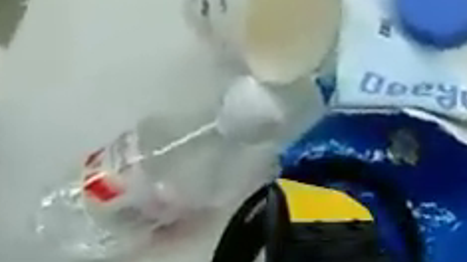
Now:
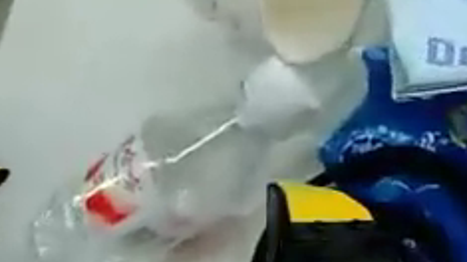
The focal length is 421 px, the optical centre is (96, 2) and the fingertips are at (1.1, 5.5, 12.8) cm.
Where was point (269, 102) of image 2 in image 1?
[240, 112]
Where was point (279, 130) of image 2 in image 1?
[248, 136]
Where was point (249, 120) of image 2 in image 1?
[225, 126]
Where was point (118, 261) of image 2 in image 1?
[106, 237]
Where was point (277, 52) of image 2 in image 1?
[253, 73]
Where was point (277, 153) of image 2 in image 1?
[247, 156]
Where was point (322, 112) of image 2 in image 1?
[284, 125]
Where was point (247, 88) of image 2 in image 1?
[226, 100]
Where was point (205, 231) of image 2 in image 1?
[183, 217]
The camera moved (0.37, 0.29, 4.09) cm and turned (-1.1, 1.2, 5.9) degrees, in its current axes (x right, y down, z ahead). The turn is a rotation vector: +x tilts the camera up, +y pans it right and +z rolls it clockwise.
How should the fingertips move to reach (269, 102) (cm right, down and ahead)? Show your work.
In image 1: (240, 112)
Lens distortion: too large to triangulate
Estimated depth ~ 15.0 cm
Right of the camera ~ 6.7 cm
Down from the camera ~ 3.8 cm
From the fingertips = (right, down, depth) - fingertips = (6.7, 3.8, 15.0) - (1.1, 5.5, 12.8) = (5.6, -1.7, 2.2) cm
If I closed now, would that point be between the fingertips? no
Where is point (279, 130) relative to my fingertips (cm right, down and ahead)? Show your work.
In image 1: (248, 136)
Lens distortion: too large to triangulate
Estimated depth ~ 15.5 cm
Right of the camera ~ 7.4 cm
Down from the camera ~ 5.2 cm
From the fingertips = (right, down, depth) - fingertips = (7.4, 5.2, 15.5) - (1.1, 5.5, 12.8) = (6.3, -0.3, 2.7) cm
If I closed now, would that point be between the fingertips? no
